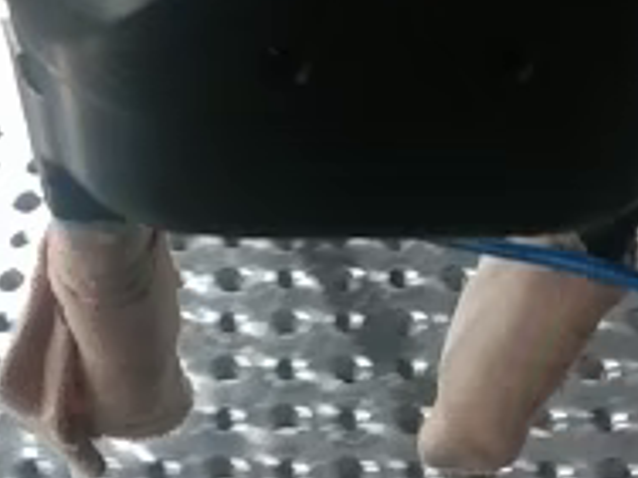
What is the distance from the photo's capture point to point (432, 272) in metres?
0.261

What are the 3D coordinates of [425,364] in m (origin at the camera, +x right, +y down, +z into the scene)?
(0.025, 0.029, 0.242)

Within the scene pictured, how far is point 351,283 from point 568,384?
0.190 ft

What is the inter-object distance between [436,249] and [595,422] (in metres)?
0.060

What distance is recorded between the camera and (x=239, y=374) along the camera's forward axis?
239 millimetres

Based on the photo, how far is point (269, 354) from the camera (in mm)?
243

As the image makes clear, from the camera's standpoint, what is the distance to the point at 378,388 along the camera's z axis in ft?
0.775

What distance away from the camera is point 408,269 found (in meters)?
0.262

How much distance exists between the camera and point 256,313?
0.826 ft

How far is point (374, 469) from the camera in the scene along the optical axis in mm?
221

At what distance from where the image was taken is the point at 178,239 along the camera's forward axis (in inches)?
10.58

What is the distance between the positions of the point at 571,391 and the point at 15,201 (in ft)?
0.503

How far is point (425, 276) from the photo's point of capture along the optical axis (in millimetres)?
260

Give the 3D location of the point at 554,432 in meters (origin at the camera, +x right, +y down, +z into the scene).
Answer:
(0.052, 0.043, 0.229)

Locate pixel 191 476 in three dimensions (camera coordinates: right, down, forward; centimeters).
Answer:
(-2.8, 5.2, 22.0)
